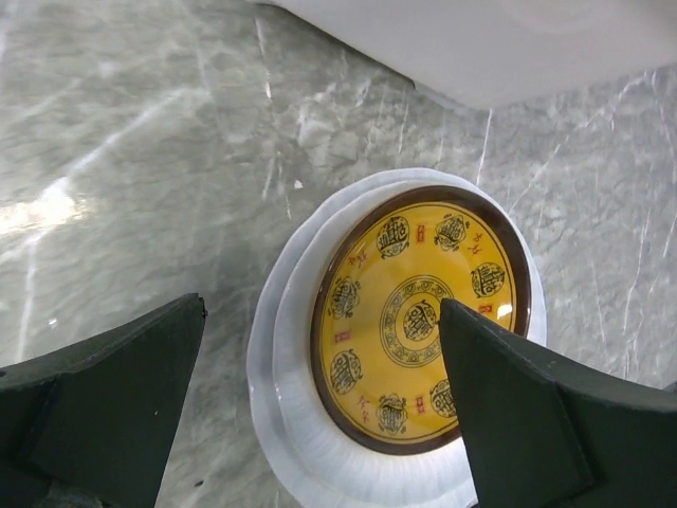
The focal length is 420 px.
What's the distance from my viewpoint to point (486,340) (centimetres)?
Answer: 10.2
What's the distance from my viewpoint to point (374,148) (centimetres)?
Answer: 27.0
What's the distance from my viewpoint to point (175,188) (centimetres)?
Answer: 21.6
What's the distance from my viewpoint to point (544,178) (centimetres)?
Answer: 34.5
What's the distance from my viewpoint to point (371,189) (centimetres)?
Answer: 21.8
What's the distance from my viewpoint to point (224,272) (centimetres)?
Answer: 22.8
